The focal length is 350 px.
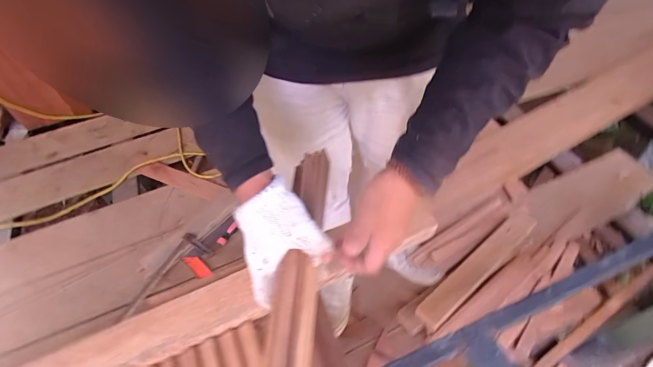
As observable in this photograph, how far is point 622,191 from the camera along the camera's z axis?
3.836 ft

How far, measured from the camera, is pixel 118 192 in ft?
4.257

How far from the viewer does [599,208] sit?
3.794 ft

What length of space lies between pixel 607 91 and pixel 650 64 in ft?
0.637

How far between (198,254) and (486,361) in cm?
82.3

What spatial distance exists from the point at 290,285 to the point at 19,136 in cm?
169.0

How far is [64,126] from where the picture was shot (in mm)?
1516

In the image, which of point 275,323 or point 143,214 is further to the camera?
point 143,214

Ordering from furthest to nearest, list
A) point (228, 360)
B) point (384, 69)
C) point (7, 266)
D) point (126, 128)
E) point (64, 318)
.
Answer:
point (126, 128)
point (7, 266)
point (64, 318)
point (384, 69)
point (228, 360)

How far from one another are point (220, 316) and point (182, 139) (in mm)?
1111

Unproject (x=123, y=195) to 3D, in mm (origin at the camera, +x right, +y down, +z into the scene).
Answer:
(-733, 43, 1282)

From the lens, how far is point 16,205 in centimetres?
130.1

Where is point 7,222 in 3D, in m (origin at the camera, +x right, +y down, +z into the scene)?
(-1.125, 0.138, 1.250)

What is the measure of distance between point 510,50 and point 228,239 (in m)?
0.951

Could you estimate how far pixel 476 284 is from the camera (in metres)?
0.931

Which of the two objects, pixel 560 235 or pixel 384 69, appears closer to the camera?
pixel 384 69

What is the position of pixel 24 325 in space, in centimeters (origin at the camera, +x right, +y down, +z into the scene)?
(-83.7, 39.3, 98.4)

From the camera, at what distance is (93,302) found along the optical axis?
101.5 centimetres

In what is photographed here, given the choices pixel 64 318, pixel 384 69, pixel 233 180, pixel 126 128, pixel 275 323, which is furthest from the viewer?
pixel 126 128

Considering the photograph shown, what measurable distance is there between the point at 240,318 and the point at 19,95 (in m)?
1.521

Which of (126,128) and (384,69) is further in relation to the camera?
(126,128)

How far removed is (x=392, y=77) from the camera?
521 millimetres

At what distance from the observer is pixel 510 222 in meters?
1.053
